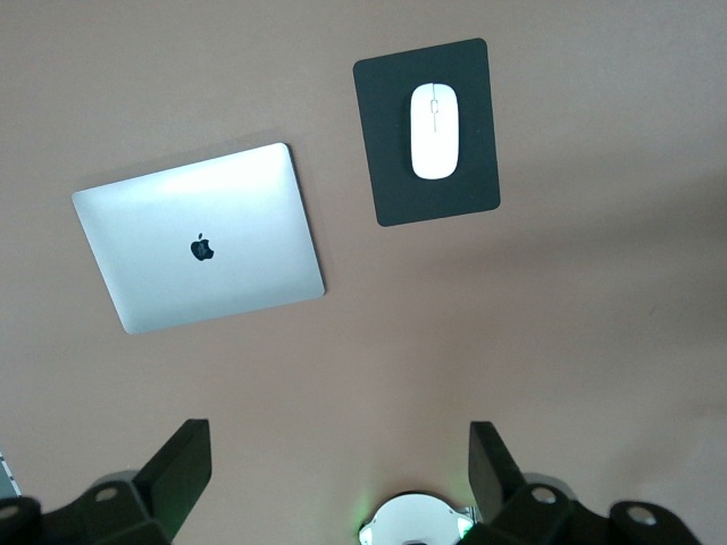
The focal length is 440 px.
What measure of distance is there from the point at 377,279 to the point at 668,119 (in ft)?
1.382

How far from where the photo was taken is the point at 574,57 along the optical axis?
1.741ft

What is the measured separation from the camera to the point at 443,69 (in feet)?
1.764

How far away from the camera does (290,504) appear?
28.93 inches

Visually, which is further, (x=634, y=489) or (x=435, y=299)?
(x=634, y=489)

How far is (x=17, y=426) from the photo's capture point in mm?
707

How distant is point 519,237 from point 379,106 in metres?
0.253

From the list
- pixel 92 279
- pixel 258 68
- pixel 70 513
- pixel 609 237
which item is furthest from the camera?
pixel 92 279

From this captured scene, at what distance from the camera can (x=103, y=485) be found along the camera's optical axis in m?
0.106

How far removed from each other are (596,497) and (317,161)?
68.8cm

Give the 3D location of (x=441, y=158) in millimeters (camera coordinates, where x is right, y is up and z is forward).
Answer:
(92, 148, 547)

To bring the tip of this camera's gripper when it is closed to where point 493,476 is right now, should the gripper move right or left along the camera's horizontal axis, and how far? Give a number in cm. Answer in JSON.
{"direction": "right", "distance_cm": 4.5}

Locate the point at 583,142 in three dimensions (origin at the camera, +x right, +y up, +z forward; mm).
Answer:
(276, 172, 558)

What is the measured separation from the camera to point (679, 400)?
0.657 m

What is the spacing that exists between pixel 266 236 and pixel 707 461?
2.486 feet

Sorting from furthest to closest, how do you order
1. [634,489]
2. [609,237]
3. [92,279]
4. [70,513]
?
[634,489] → [92,279] → [609,237] → [70,513]

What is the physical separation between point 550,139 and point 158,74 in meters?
0.503

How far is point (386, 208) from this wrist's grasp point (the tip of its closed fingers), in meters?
0.453

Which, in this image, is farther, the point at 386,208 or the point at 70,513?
the point at 386,208

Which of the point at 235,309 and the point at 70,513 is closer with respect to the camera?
the point at 70,513

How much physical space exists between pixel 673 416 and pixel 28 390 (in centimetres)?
100.0

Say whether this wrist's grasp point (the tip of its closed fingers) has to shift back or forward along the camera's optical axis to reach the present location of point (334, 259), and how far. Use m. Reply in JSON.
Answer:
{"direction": "forward", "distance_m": 0.447}

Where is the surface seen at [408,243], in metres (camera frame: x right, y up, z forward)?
(0.056, 0.046, 0.602)

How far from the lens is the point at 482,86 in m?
0.542

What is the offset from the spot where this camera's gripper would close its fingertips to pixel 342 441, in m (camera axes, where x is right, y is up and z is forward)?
(-0.029, -0.197, 0.531)

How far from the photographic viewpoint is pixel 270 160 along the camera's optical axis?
56.5 cm

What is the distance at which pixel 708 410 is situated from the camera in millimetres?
660
